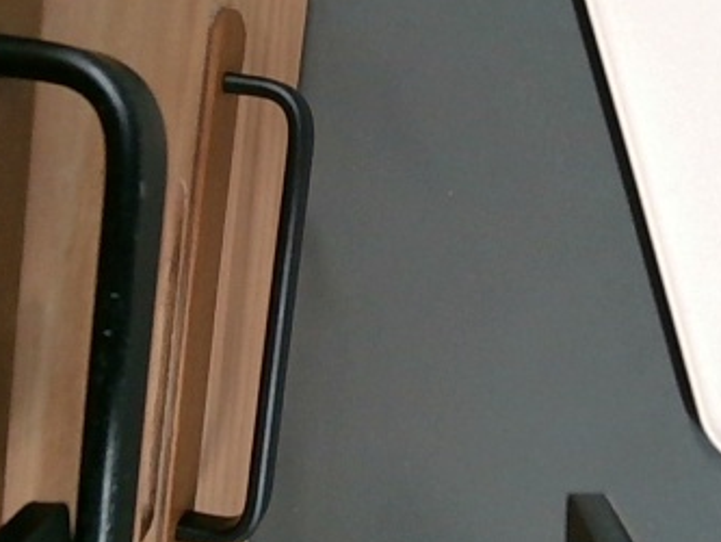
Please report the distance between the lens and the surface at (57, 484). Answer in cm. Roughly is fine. 20 cm
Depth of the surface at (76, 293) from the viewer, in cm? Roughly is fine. 19 cm
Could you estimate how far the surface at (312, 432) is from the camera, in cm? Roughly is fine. 44 cm
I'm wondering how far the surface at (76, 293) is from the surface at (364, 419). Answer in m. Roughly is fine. 0.26 m
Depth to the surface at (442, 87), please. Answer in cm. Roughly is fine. 40 cm
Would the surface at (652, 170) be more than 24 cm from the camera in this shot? yes
